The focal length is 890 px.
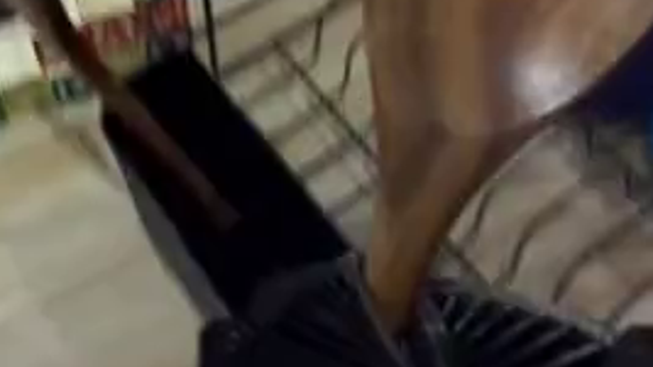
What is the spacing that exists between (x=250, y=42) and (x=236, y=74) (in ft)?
0.081

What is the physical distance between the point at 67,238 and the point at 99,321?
0.053m

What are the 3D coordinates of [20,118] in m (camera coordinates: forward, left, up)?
(0.509, 0.181, 0.039)

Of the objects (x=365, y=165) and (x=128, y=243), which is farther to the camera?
(x=365, y=165)

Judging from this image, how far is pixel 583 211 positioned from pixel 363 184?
0.392 ft

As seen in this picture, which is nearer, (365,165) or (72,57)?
(72,57)

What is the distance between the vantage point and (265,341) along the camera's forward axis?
0.493 feet

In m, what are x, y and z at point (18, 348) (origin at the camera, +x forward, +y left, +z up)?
(0.443, 0.160, -0.086)

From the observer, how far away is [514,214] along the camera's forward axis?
0.512 metres

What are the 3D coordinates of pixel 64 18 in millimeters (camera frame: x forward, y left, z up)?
(320, 96, 61)

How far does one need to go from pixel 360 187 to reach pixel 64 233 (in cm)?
16.7

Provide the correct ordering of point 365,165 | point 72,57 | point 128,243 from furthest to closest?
point 365,165, point 128,243, point 72,57

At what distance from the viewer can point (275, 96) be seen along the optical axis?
1.752 feet

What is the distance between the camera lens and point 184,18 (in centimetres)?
51.1

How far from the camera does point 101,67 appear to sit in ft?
1.134

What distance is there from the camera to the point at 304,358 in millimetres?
146

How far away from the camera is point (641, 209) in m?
0.521

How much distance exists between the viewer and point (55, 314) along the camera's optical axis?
0.454 meters

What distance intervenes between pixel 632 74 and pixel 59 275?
320mm

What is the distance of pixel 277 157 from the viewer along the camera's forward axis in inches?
14.36

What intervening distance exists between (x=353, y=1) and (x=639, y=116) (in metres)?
0.179

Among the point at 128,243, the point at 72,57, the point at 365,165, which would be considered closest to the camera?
the point at 72,57
